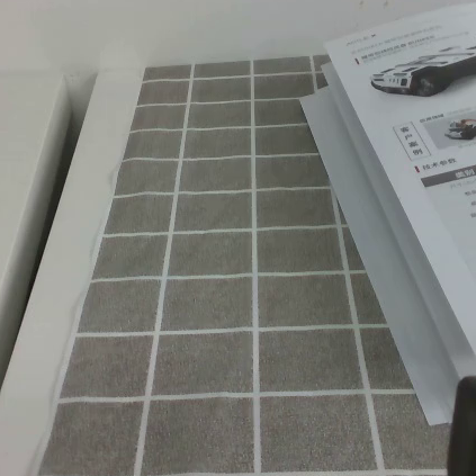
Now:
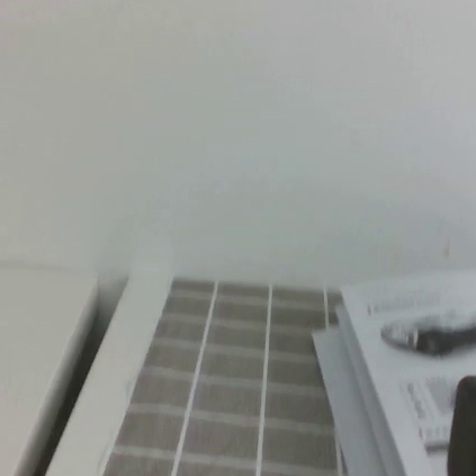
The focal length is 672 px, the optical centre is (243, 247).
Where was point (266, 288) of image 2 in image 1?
[246, 62]
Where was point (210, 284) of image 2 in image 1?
[187, 67]
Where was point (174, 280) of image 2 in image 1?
[147, 69]
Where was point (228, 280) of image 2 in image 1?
[206, 61]
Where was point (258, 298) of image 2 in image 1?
[239, 74]
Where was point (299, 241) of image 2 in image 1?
[275, 2]
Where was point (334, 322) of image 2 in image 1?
[323, 84]
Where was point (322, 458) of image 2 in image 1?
[318, 214]
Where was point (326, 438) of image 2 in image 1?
[322, 195]
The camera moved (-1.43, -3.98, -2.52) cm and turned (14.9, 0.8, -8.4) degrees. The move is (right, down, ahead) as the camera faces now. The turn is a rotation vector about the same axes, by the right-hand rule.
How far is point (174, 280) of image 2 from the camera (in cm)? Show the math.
Match in image 1: (147, 69)
Lens distortion: small
With the camera's turn undone = (147, 69) rotated by (-14.9, -0.8, 8.4) degrees = (155, 235)
Parallax in y = 235 − 280 = -45 px
Pixels from centre = 235 − 247 = -12 px
Depth = (focal length × move down − pixels from centre × move ahead) ÷ parallax = (672 × (-3.98) − (-12) × (-2.52)) ÷ (-45) = (-2674.56 − 30.24) ÷ (-45) = -2704.8 ÷ (-45) = 60.1 cm
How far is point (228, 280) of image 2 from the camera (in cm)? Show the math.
Match in image 1: (206, 61)
Lens distortion: small
With the camera's turn undone = (206, 61) rotated by (-14.9, -0.8, 8.4) degrees = (212, 236)
Parallax in y = 236 − 280 = -44 px
Pixels from centre = 236 − 247 = -11 px
Depth = (focal length × move down − pixels from centre × move ahead) ÷ parallax = (672 × (-3.98) − (-11) × (-2.52)) ÷ (-44) = (-2674.56 − 27.72) ÷ (-44) = -2702.28 ÷ (-44) = 61.4 cm
